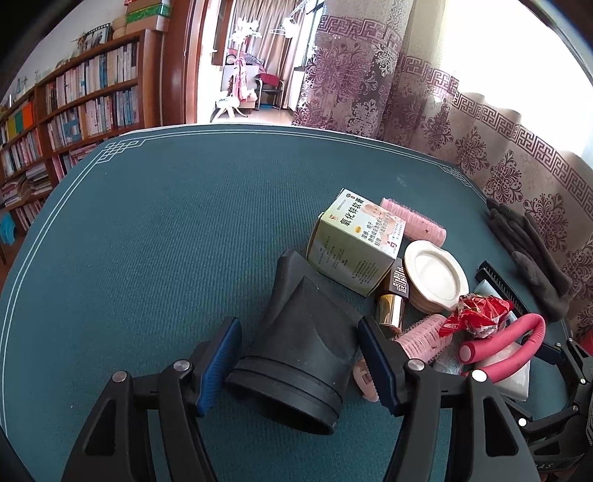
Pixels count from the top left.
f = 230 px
Prompt: In this picture, how far from the camera is point (x=257, y=220)? Reply in plain English.
Response: Judging by eye, point (x=257, y=220) is 18.1 cm from the camera.

Prompt: Does the black hair-dryer nozzle near (x=300, y=341) appear closer to the camera than point (x=179, y=98) in this picture?
Response: yes

Prompt: Along the viewing direction, how far away is point (x=370, y=332)? Reply in plain English.
Response: Looking through the camera, point (x=370, y=332) is about 9.2 cm away.

Prompt: Depth to point (x=462, y=98), please. Reply in plain English.
Response: Point (x=462, y=98) lies at roughly 36.3 cm from the camera.

Prompt: So which is further, point (x=366, y=225) or point (x=324, y=369)? Reply in plain English.
Response: Looking at point (x=366, y=225) and point (x=324, y=369), the one further back is point (x=366, y=225).

Prompt: How far into the scene is point (x=249, y=298), counting from the camera? Reply in plain English.
Response: Along the camera's viewing axis, point (x=249, y=298) is 13.7 cm out.

Prompt: Work out how far point (x=249, y=298) is from the black hair-dryer nozzle near (x=300, y=341). Reply in plain English.
Response: The black hair-dryer nozzle near (x=300, y=341) lies at a distance from point (x=249, y=298) of about 6.5 cm.

